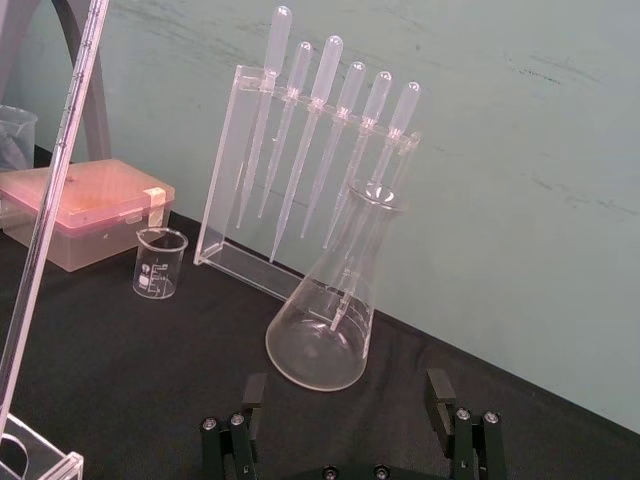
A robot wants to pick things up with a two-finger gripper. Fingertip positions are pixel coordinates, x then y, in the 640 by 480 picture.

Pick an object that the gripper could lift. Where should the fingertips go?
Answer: [[119, 263], [195, 271]]

